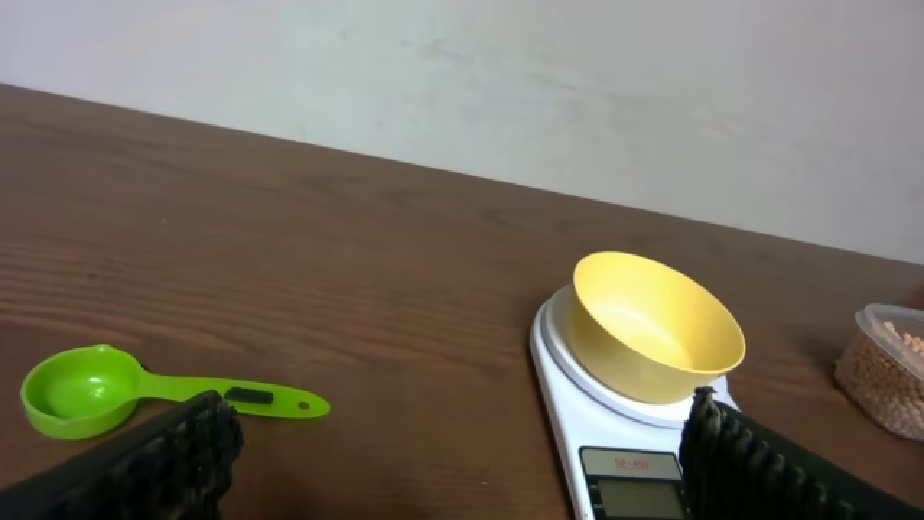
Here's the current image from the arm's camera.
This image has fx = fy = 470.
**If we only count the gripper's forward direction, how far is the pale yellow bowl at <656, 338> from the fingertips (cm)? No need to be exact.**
22 cm

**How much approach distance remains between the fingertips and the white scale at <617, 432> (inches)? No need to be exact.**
6 in

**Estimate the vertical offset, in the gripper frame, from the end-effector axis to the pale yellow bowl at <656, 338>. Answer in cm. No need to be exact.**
down by 13 cm

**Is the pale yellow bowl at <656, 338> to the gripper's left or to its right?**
right

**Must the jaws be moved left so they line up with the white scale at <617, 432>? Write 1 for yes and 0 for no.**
0

